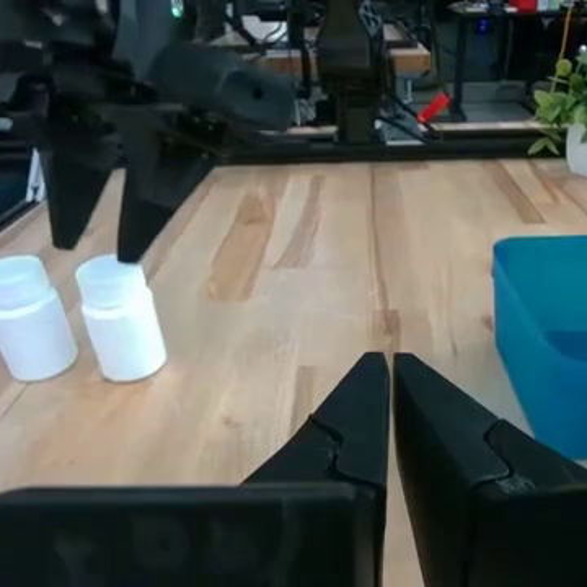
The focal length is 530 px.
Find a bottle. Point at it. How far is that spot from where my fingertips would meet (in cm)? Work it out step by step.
Where the fingertips would meet: pixel (401, 379), depth: about 10.9 cm
Bottle: pixel (23, 310), depth: about 30.7 cm
Forward = object depth - fingertip depth = 30.7 - 10.9 = 19.8 cm
Right of the fingertips: about -20.1 cm
Down from the fingertips: about -0.6 cm
Distance = sqrt(forward^2 + right^2 + down^2) = sqrt(19.8^2 + (-20.1)^2 + (-0.6)^2) = 28.2 cm
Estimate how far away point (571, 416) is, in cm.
25.3
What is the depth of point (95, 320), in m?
0.304
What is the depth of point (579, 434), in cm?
26.0
